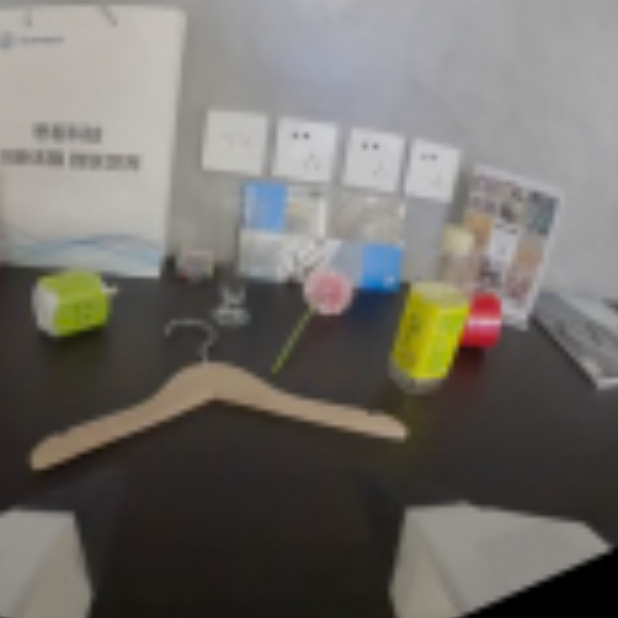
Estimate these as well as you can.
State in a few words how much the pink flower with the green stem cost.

Can't tell from the photo

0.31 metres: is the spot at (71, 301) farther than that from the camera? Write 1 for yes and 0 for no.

1

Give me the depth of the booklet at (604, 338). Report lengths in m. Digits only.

0.662

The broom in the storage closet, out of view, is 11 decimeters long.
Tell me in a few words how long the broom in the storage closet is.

11 decimeters

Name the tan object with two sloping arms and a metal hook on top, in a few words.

A wooden clothes hanger

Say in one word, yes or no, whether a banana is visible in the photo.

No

